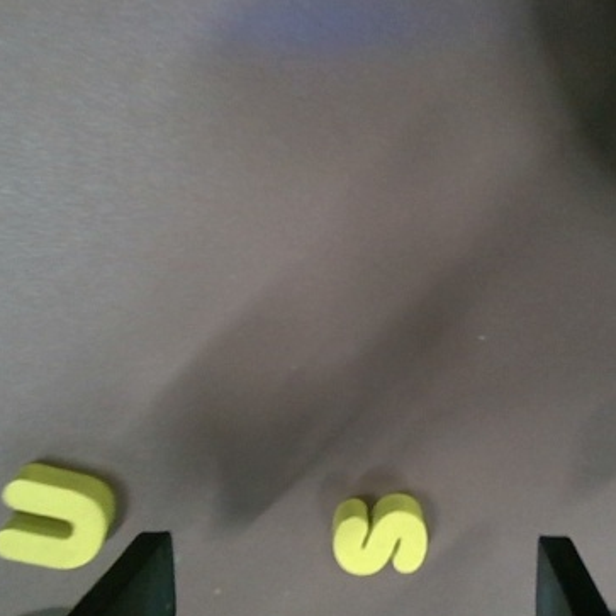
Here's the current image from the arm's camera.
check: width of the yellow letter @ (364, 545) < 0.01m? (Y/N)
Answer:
N
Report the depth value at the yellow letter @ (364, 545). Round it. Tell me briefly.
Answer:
The yellow letter @ (364, 545) sits 0.17m from the camera.
